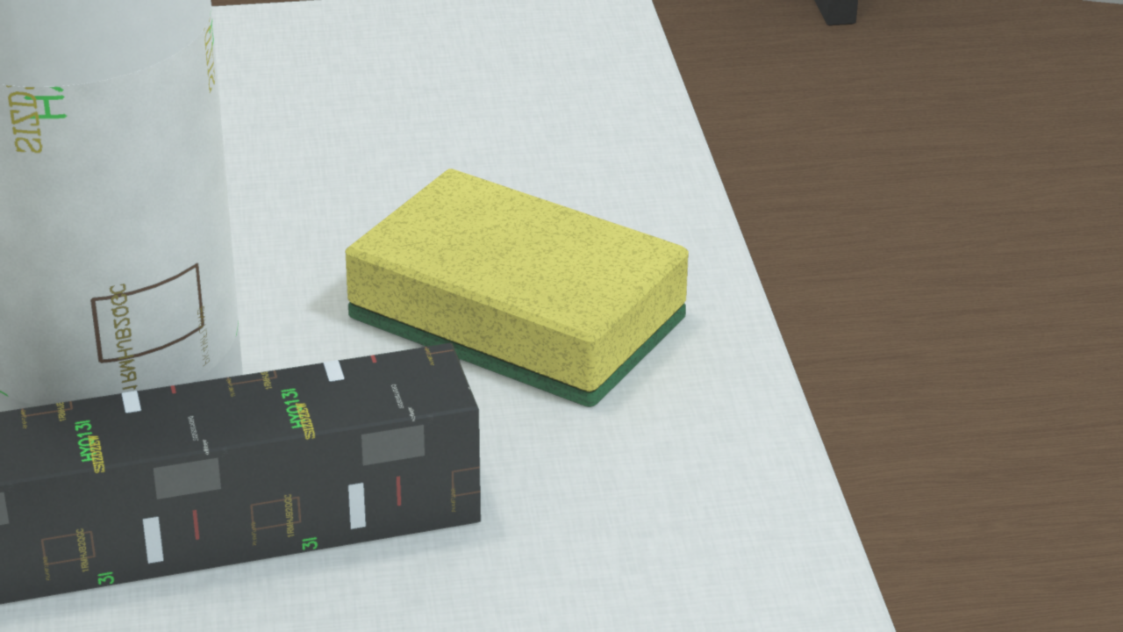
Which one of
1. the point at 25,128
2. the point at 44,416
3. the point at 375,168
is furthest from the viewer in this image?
the point at 375,168

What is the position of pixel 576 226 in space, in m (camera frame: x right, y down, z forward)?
(0.005, -0.032, 0.838)

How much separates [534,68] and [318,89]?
3.63 inches

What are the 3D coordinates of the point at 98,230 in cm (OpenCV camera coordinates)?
(-13.7, -2.5, 69.4)

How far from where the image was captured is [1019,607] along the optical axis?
79.25 inches

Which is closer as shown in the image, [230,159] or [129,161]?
[129,161]

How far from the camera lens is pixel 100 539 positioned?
0.71 m

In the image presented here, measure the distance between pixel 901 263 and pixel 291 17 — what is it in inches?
59.03

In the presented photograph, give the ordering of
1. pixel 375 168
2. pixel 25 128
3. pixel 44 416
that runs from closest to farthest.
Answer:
pixel 25 128
pixel 44 416
pixel 375 168

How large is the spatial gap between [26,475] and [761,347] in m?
0.27

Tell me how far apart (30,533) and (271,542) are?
74 mm

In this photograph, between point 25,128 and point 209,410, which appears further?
point 209,410

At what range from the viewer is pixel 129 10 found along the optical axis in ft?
2.17

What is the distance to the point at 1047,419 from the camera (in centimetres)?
223.3

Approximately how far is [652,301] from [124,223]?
0.659 ft

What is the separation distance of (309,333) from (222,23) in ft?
0.80

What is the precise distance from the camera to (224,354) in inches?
29.66

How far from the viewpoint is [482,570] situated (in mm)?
730

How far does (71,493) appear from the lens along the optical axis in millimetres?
698

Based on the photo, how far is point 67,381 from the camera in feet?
2.37

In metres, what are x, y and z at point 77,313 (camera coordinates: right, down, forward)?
(-0.147, -0.001, 0.709)

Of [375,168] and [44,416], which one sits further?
[375,168]

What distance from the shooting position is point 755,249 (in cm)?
247.2
